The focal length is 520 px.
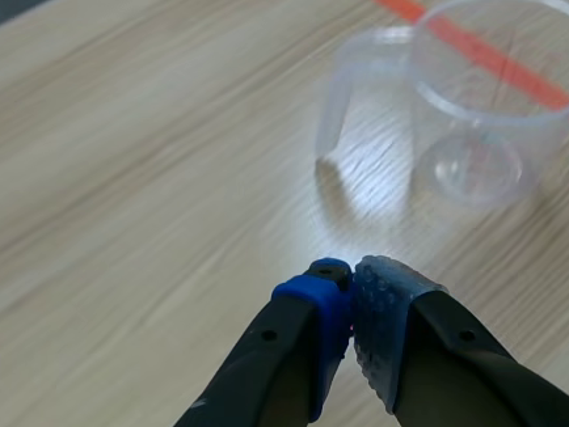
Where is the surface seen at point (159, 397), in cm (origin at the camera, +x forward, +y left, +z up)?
(25.5, 6.3, -9.3)

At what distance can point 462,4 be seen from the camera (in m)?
0.265

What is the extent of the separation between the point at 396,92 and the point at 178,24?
0.611 feet

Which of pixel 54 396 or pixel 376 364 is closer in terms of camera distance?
pixel 376 364

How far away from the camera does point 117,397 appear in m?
0.258

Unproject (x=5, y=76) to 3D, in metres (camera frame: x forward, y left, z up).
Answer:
(0.413, 0.212, 0.104)

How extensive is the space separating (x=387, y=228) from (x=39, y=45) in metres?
0.320

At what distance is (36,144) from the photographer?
36.8 centimetres

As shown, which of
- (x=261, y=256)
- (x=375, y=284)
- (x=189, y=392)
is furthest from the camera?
(x=261, y=256)

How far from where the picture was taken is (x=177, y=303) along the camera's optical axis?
0.284 m

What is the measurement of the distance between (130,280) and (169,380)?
66 millimetres

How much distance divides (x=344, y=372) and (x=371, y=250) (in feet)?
0.236

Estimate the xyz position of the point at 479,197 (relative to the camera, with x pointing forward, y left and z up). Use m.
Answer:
(0.298, -0.114, 0.010)

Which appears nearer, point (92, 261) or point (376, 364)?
point (376, 364)

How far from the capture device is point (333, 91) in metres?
0.272

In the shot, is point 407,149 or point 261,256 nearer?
point 261,256

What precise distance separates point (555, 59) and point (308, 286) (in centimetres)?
22.7

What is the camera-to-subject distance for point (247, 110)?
1.188ft

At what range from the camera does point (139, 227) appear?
0.317 meters

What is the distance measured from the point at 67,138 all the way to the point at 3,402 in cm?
18.2

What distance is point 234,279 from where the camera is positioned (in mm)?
289

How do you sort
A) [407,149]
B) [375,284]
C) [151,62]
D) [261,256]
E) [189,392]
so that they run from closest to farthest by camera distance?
[375,284] < [189,392] < [261,256] < [407,149] < [151,62]

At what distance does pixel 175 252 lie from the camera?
30.4 centimetres
